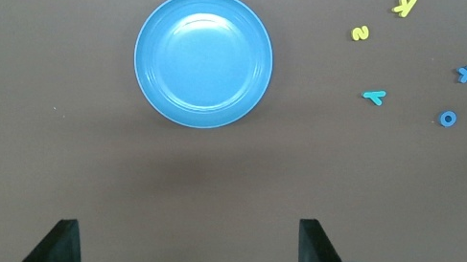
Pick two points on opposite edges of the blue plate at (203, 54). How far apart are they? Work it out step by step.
Real size ≈ 19.6 cm
Edges: (134, 59), (271, 59)
Size in the image = 271 − 134 = 137 px
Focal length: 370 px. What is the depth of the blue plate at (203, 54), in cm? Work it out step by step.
Distance = focal length × real size ÷ size in the image = 370 × 19.6 ÷ 137 = 52.9 cm
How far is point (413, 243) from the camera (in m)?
0.609
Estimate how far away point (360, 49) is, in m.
0.561
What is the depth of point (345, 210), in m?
0.597
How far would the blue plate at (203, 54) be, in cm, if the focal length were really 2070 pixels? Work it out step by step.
Distance = focal length × real size ÷ size in the image = 2070 × 19.6 ÷ 137 = 296.1 cm
